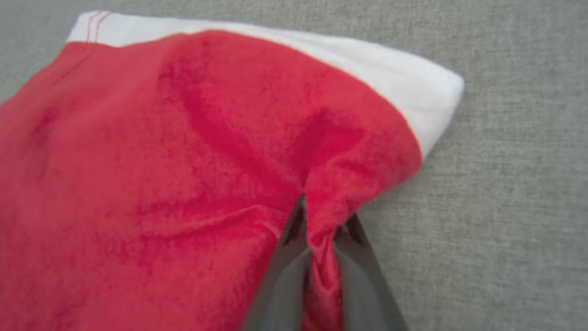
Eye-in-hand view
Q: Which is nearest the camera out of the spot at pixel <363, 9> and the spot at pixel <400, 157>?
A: The spot at pixel <400, 157>.
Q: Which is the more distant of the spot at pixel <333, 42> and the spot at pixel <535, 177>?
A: The spot at pixel <333, 42>.
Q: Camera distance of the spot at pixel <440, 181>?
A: 9.0 cm.
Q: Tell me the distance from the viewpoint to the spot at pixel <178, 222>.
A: 11.0 cm.
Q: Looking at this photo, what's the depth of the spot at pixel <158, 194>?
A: 11.1 cm.
